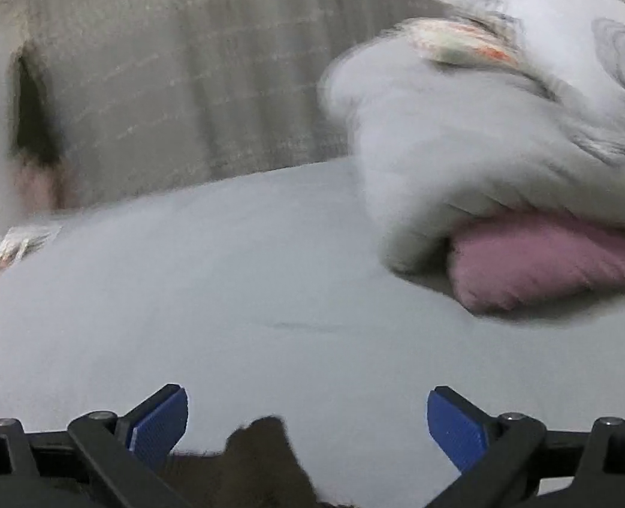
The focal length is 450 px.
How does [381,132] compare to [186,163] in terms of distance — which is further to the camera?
[186,163]

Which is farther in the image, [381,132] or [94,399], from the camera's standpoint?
[381,132]

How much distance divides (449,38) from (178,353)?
505mm

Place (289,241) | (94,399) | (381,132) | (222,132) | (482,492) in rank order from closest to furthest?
(482,492) < (94,399) < (381,132) < (289,241) < (222,132)

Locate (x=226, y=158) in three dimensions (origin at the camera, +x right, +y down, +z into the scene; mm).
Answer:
(-454, -511, 2319)

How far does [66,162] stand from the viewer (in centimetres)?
223.6

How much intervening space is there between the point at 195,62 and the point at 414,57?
1.91 m

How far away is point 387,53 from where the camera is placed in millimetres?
631

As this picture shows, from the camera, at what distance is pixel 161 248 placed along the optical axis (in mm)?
786

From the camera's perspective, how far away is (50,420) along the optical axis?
0.34m

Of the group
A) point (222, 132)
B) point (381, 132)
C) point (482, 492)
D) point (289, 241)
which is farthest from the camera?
point (222, 132)

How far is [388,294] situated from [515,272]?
0.466ft

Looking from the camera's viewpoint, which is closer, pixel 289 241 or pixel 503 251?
pixel 503 251

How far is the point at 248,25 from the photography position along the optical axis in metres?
2.08

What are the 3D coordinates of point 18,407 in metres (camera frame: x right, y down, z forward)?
(-0.298, 0.149, 0.362)

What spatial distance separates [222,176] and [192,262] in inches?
69.12

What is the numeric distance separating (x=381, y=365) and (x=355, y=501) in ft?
0.44

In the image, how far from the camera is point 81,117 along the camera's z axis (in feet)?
7.47

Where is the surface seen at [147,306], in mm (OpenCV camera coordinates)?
(-212, 65, 545)

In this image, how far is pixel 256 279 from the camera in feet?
1.85

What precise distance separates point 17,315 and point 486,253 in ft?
2.25

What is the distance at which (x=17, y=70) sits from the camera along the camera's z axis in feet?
6.49

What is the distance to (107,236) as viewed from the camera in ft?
3.25
